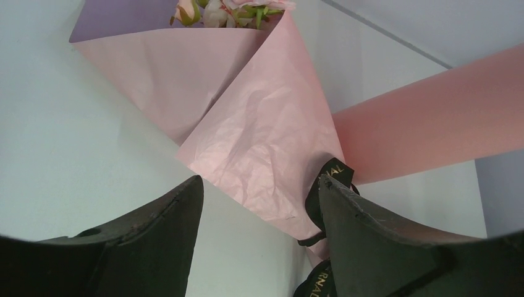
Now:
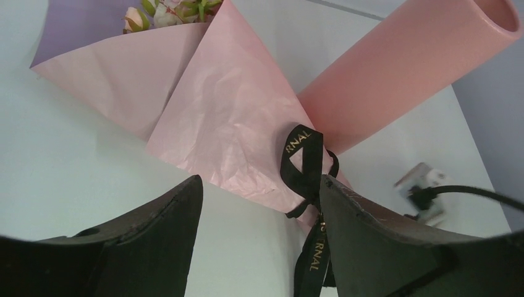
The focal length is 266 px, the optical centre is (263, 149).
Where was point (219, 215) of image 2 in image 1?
[230, 227]
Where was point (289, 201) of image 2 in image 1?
[306, 230]
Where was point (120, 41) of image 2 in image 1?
[173, 35]
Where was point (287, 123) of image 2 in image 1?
[321, 153]
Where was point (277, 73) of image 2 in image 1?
[321, 98]
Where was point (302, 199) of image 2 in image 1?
[319, 231]
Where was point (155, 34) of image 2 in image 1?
[210, 35]
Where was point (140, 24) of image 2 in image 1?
[191, 15]
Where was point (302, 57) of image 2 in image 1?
[337, 77]
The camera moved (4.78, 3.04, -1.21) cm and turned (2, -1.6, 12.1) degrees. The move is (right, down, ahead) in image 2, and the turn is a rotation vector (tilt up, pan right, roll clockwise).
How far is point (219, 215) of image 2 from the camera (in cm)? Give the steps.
In image 1: (230, 227)
Lens distortion: small
Without the rotation = (230, 227) rotated by (-2, 1.6, -12.1) degrees = (255, 241)
Disparity in x = 255 - 219 = 36 px
Pixels from centre = 255 - 263 = -8 px
Depth = (focal length · move right - pixels from centre · move ahead) / disparity = (266 · 4.78 - (-8) · (-1.21)) / 36 = (1271.48 - 9.68) / 36 = 1261.8 / 36 = 35.0 cm
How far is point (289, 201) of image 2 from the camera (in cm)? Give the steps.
In image 1: (306, 230)
Lens distortion: small
Without the rotation = (306, 230) rotated by (-2, 1.6, -12.1) degrees = (331, 229)
Disparity in x = 331 - 289 = 42 px
Pixels from centre = 331 - 263 = 68 px
Depth = (focal length · move right - pixels from centre · move ahead) / disparity = (266 · 4.78 - 68 · (-1.21)) / 42 = (1271.48 - (-82.28)) / 42 = 1353.76 / 42 = 32.2 cm
